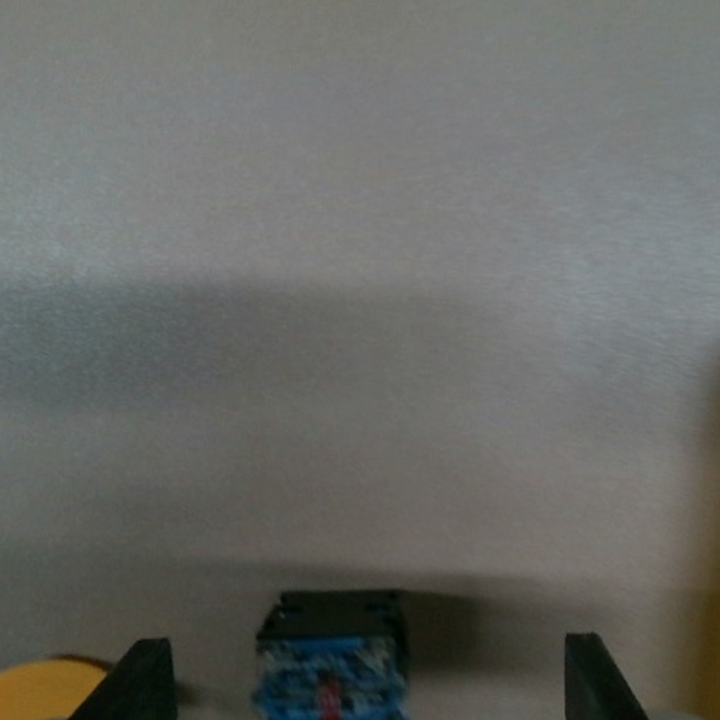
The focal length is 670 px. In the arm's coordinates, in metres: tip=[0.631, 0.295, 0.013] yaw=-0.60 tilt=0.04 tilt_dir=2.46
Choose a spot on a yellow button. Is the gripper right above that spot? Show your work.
Yellow button: pixel (21, 703)
Spot straight below the gripper: (370, 650)
Error right in the image ≈ -0.089 m
Error up in the image ≈ -0.015 m
Image right, in the arm's axes = (cos(yaw), sin(yaw)) = (cos(-0.60), sin(-0.60)) = (0.825, -0.565)
Image up, in the arm's axes = (-sin(yaw), cos(yaw)) = (0.565, 0.825)
Move = error right × image right + error up × image up = -0.089 × (0.825, -0.565) + (-0.015) × (0.565, 0.825) = (-0.082, 0.038) m
New position = tip + move = (0.631, 0.295) + (-0.082, 0.038) = (0.549, 0.333) m
Length of the move = √((-0.082)² + 0.038²) = 0.090 m
Lined up (within 0.02 m)? 0.090 ≥ 0.02, so no
